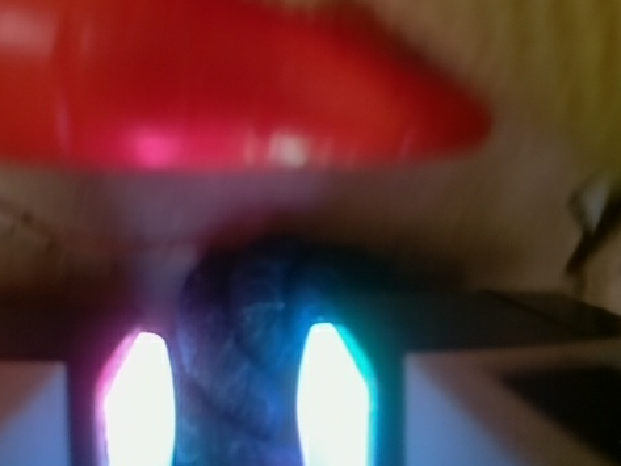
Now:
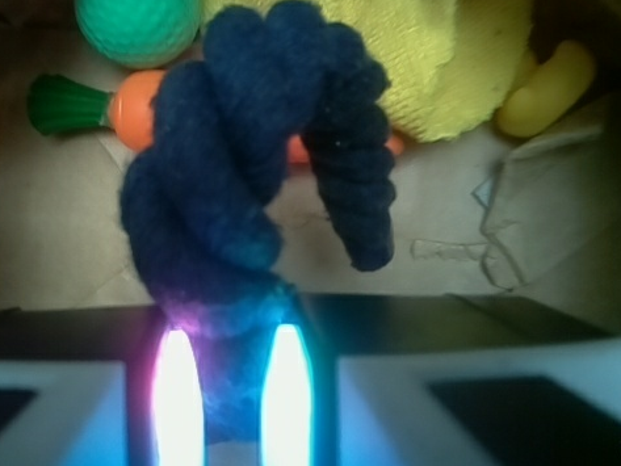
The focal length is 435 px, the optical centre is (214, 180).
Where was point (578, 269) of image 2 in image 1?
out of view
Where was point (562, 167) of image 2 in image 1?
out of view
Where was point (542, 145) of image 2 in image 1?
out of view
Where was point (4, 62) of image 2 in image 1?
out of view
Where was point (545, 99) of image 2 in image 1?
out of view
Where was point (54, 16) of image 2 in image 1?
out of view
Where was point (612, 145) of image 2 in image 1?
out of view
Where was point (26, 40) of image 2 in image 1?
out of view
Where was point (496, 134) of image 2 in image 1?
out of view
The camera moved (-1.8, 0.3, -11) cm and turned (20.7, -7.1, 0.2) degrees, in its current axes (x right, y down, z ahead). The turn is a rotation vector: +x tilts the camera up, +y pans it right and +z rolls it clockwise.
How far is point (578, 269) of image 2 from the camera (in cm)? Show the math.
Same point in image 1: out of view, so can't triangulate
Depth ≈ 13.5 cm
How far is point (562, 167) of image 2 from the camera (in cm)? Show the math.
Same point in image 1: out of view, so can't triangulate
Depth ≈ 13.6 cm
